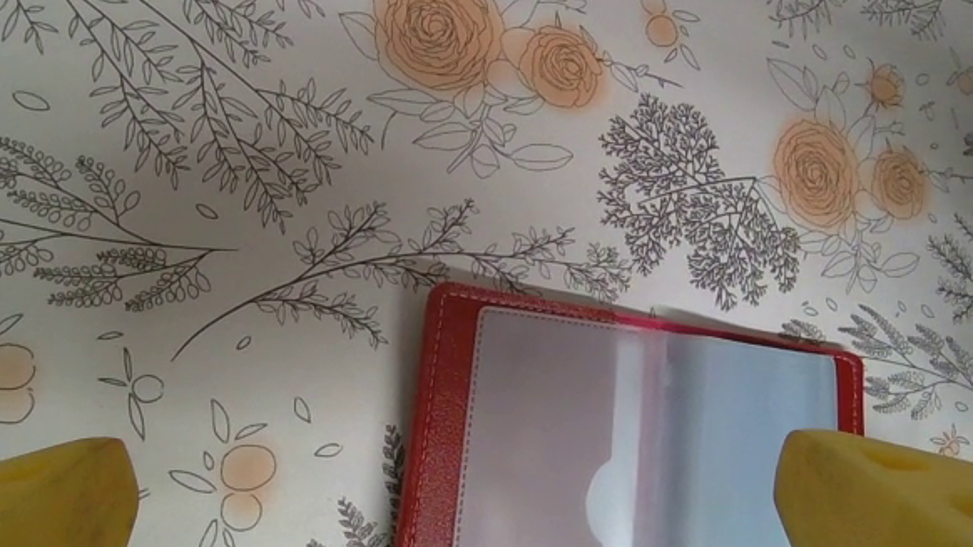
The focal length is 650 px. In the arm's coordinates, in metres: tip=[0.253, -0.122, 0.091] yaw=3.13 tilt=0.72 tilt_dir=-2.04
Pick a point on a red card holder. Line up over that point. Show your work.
Red card holder: at (428, 499)
Going straight down, the gripper lands at: (344, 414)
Error right in the picture ≈ 0.019 m
Error up in the picture ≈ -0.021 m
Picture right, in the arm's axes = (cos(yaw), sin(yaw)) = (cos(3.13), sin(3.13)) = (-1.000, 0.012)
Picture up, in the arm's axes = (-sin(yaw), cos(yaw)) = (-0.012, -1.000)
Move = error right · picture right + error up · picture up = 0.019 · (-1.000, 0.012) + (-0.021) · (-0.012, -1.000) = (-0.019, 0.021) m
Goal = tip + move = (0.253, -0.122) + (-0.019, 0.021) = (0.234, -0.101) m
Length of the move = √((-0.019)² + 0.021²) = 0.028 m
Lined up before the move (within 0.02 m)? 0.028 ≥ 0.02, so no
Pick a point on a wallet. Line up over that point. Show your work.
Wallet: at (596, 449)
Going straight down, the gripper lands at: (344, 414)
Error right in the picture ≈ 0.070 m
Error up in the picture ≈ -0.012 m
Picture right, in the arm's axes = (cos(yaw), sin(yaw)) = (cos(3.13), sin(3.13)) = (-1.000, 0.012)
Picture up, in the arm's axes = (-sin(yaw), cos(yaw)) = (-0.012, -1.000)
Move = error right · picture right + error up · picture up = 0.070 · (-1.000, 0.012) + (-0.012) · (-0.012, -1.000) = (-0.070, 0.013) m
Goal = tip + move = (0.253, -0.122) + (-0.070, 0.013) = (0.183, -0.109) m
Length of the move = √((-0.070)² + 0.013²) = 0.071 m
Lined up before the move (within 0.02 m)? 0.071 ≥ 0.02, so no
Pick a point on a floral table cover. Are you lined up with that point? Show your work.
Floral table cover: at (249, 81)
Going straight down, the gripper lands at: (344, 414)
Error right in the picture ≈ -0.027 m
Error up in the picture ≈ 0.086 m
Picture right, in the arm's axes = (cos(yaw), sin(yaw)) = (cos(3.13), sin(3.13)) = (-1.000, 0.012)
Picture up, in the arm's axes = (-sin(yaw), cos(yaw)) = (-0.012, -1.000)
Move = error right · picture right + error up · picture up = -0.027 · (-1.000, 0.012) + 0.086 · (-0.012, -1.000) = (0.026, -0.086) m
Goal = tip + move = (0.253, -0.122) + (0.026, -0.086) = (0.279, -0.208) m
Length of the move = √(0.026² + (-0.086)²) = 0.090 m
Lined up (within 0.02 m)? 0.090 ≥ 0.02, so no
